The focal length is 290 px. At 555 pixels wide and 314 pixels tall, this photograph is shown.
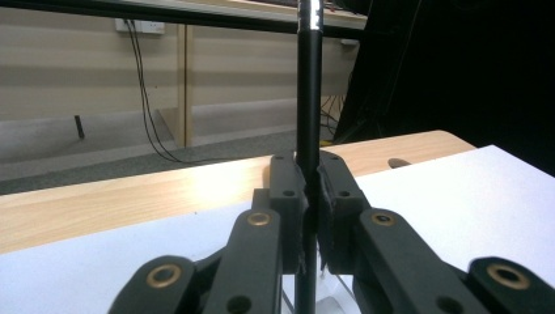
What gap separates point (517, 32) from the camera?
0.987 meters

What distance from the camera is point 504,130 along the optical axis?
3.442 feet

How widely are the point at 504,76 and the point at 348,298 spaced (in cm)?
118.2

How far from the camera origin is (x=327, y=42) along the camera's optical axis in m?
1.674

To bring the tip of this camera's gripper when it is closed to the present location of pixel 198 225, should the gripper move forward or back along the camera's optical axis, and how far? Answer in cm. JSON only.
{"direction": "forward", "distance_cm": 15.5}

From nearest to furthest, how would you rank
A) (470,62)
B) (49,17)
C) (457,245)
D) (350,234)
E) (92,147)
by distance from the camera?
(350,234) → (457,245) → (49,17) → (470,62) → (92,147)

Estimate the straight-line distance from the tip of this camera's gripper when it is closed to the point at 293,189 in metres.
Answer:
0.031

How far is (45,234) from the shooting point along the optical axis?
26.0 centimetres

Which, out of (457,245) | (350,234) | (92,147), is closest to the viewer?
(350,234)

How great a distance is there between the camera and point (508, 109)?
103.0 cm

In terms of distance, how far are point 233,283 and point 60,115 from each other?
4.590ft

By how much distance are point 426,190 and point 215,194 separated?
0.288m

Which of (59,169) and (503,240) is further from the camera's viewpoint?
(59,169)

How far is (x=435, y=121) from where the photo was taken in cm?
130.1

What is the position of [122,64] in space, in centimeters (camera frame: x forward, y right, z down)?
(113.9, -62.8, -37.2)

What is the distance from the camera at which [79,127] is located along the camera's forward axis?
4.703 feet

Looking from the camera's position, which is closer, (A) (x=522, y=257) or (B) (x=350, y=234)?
(B) (x=350, y=234)

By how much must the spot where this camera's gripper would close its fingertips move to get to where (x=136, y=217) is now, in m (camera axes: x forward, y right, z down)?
(0.182, -0.157, 0.056)

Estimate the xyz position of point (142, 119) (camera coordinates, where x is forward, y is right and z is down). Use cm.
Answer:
(163.9, -78.7, -21.5)

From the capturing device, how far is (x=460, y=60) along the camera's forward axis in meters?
1.164

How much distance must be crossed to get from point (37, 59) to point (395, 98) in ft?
5.057

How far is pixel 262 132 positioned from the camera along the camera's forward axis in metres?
1.894

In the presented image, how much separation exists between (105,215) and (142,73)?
1072 millimetres

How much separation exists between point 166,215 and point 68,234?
88 millimetres

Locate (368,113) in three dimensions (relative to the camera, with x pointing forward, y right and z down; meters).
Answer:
(1.532, 0.489, -0.236)

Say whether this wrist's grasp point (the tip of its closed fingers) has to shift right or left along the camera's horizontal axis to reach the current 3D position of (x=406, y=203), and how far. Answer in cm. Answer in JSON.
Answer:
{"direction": "right", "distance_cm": 15.4}

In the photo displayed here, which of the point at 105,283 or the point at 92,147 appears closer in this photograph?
the point at 105,283
